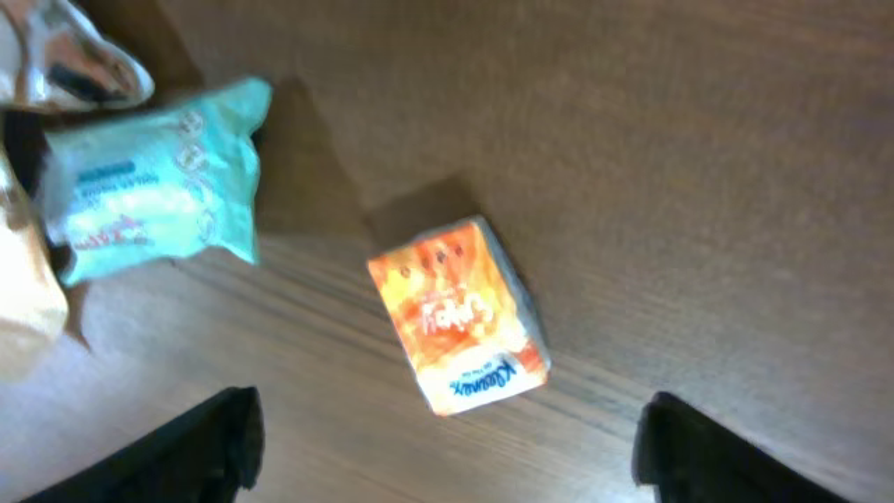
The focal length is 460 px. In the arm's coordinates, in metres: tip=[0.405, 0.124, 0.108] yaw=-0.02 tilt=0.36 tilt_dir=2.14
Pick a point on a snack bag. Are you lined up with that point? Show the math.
Snack bag: at (457, 302)
Where the gripper would land: (487, 311)
Offset right in the image: about -0.012 m
Offset up in the image: about 0.003 m
Image right, in the arm's axes = (cos(yaw), sin(yaw)) = (cos(-0.02), sin(-0.02)) = (1.000, -0.020)
Image up, in the arm's axes = (-sin(yaw), cos(yaw)) = (0.020, 1.000)
Move = offset right * image right + offset up * image up = -0.012 * (1.000, -0.020) + 0.003 * (0.020, 1.000) = (-0.012, 0.003) m
Target = tip + move = (0.405, 0.124) + (-0.012, 0.003) = (0.393, 0.127) m
Distance to move = sqrt((-0.012)^2 + 0.003^2) = 0.012 m
Lined up (within 0.02 m)? 0.012 < 0.02, so yes
